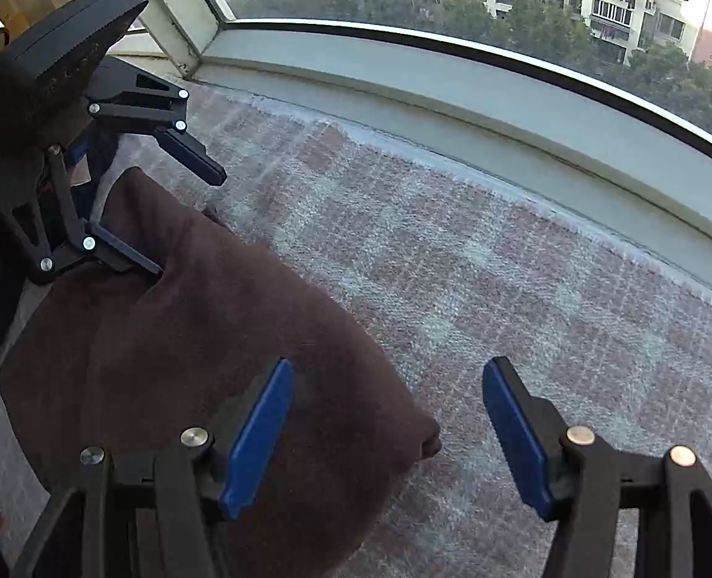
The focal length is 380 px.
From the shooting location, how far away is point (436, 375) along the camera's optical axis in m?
0.15

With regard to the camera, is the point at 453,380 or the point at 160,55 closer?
the point at 453,380

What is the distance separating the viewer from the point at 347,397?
14.0cm

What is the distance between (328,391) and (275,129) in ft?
0.61

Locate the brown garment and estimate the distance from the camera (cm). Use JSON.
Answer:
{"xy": [170, 346], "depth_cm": 17.1}

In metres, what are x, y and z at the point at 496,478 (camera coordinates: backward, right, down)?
(-0.130, 0.055, 0.077)

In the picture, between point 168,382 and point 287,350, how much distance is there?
6.7 cm

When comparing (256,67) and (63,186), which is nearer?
(63,186)

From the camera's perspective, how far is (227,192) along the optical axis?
233 millimetres

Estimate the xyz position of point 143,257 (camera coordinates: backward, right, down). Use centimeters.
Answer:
(-19.1, -12.2, -1.6)

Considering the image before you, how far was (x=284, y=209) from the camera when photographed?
8.25 inches

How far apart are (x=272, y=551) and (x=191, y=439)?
8.1cm

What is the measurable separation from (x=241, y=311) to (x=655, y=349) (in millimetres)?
186

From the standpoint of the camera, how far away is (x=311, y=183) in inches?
8.31

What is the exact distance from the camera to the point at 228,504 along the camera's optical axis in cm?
6.6

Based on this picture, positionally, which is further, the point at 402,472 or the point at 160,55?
the point at 160,55

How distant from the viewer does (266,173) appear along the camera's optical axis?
227mm

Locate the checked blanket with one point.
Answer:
(508,284)

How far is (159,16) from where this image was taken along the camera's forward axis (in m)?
0.26

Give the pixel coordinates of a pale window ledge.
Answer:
(508, 100)
